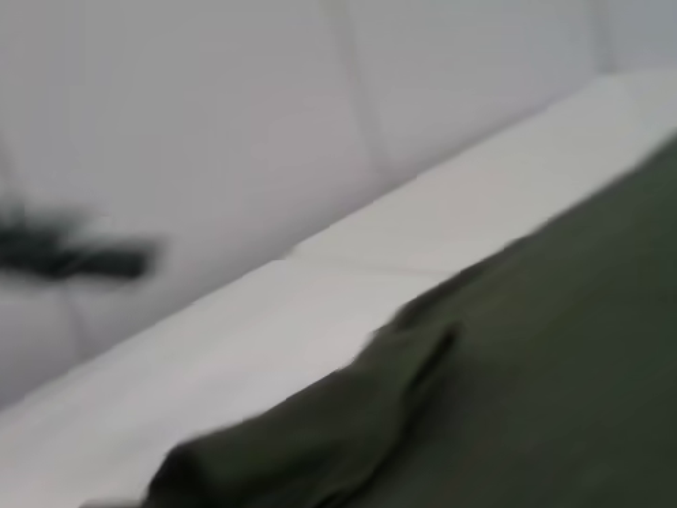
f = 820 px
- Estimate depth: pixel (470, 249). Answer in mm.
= 717
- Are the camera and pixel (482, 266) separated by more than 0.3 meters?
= yes
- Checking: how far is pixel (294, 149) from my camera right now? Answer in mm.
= 968
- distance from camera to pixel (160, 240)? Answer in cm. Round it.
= 90
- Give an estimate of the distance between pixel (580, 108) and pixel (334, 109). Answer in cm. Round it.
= 34
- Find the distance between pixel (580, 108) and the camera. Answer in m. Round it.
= 1.07
